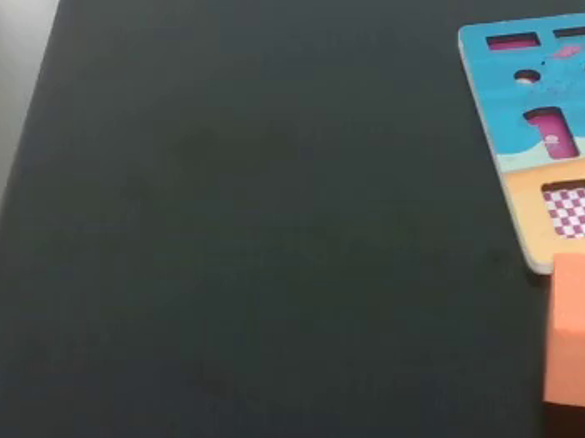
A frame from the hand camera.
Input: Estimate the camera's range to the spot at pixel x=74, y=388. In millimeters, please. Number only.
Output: 392
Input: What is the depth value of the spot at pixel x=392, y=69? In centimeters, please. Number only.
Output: 55.9
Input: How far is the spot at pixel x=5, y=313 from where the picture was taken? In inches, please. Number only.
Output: 16.8
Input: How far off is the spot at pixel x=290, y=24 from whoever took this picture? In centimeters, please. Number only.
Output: 60.7
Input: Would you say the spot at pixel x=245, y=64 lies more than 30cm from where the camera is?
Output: yes
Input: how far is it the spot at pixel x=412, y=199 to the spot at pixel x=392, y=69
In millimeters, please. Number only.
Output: 118
